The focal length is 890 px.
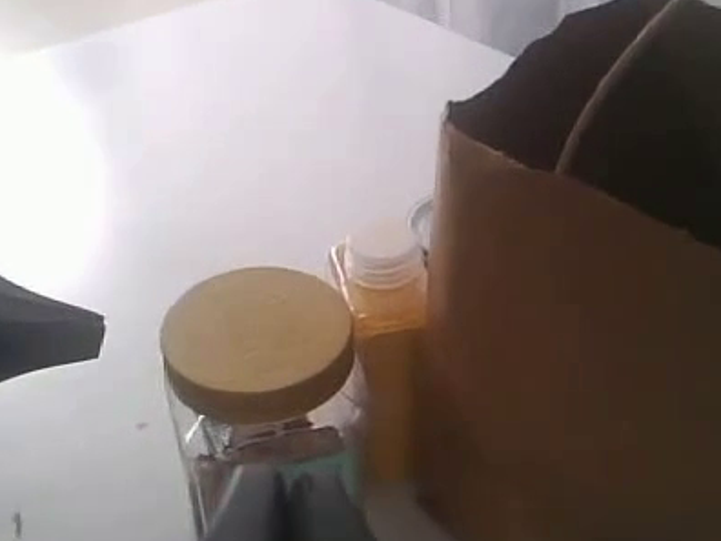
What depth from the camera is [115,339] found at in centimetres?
67.7

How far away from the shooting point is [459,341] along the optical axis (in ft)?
1.359

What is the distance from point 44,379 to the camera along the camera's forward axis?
2.119 feet

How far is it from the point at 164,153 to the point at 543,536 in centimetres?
60.4

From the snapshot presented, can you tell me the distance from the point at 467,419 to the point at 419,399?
0.051 m

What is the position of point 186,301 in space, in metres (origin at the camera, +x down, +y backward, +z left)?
(0.015, -0.435, 0.085)

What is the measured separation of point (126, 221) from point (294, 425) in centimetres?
47.9

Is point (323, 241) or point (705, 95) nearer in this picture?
point (705, 95)

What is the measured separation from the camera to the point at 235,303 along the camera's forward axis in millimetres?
433

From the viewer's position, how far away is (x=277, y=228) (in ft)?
2.586

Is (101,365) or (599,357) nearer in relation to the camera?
(599,357)

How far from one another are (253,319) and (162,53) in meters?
0.797

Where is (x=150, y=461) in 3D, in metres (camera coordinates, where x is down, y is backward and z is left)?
(0.125, -0.575, 0.137)

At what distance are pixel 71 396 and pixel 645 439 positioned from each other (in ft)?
1.370

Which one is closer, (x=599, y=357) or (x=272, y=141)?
(x=599, y=357)

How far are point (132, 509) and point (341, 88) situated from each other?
0.594m

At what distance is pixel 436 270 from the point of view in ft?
1.362

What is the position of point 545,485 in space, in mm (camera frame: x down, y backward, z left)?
(100, -426, -86)

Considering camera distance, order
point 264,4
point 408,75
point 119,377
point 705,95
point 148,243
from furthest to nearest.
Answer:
point 264,4 → point 408,75 → point 148,243 → point 119,377 → point 705,95

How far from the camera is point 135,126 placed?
970mm

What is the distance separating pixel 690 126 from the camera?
1.480 ft

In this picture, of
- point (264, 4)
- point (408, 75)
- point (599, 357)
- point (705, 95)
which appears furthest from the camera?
point (264, 4)

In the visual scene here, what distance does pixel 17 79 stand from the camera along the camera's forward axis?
1102mm
